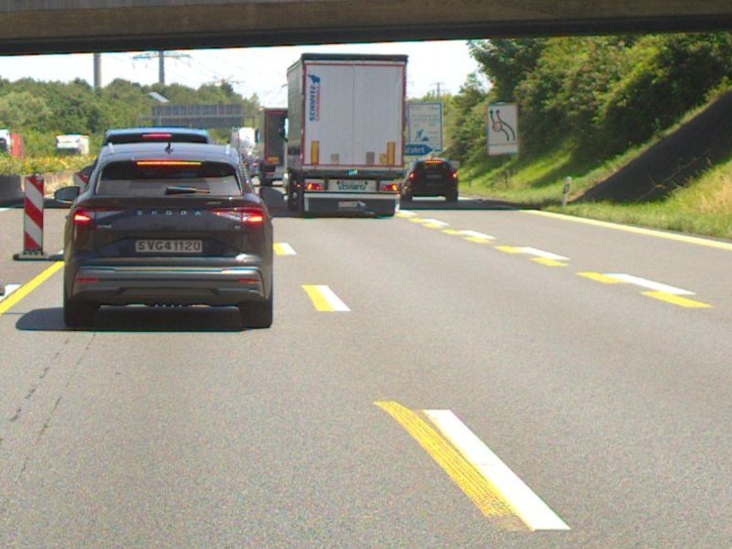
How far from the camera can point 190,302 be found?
2644 centimetres

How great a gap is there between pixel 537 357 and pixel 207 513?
35.0 ft

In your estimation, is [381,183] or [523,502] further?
[381,183]

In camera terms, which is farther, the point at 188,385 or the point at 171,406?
the point at 188,385

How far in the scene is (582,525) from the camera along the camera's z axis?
13005 millimetres

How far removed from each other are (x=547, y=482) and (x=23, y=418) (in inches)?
164

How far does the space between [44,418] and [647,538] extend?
602cm

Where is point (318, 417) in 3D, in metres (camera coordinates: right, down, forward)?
(-0.27, 0.82, 18.21)

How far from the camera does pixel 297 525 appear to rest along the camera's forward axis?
12896 mm

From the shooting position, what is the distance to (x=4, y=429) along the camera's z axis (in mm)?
17092

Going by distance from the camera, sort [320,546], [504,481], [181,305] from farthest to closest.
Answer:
[181,305]
[504,481]
[320,546]

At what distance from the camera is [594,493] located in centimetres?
1428

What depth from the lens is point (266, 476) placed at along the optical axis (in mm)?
14834

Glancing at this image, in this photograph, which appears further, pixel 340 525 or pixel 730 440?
pixel 730 440

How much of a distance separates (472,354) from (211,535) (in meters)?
11.7

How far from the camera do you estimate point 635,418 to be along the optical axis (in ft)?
60.2

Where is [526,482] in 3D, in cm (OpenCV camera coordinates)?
(74, 95, 1469)

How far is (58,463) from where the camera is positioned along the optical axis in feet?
49.6

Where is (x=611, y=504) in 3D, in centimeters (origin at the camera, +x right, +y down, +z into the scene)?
(107, 100, 1384)

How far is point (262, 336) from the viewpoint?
25904mm

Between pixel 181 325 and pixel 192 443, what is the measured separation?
35.0 ft

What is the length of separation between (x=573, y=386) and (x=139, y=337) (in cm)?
576

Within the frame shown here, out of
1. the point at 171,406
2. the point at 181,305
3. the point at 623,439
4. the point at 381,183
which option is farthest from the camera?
the point at 381,183
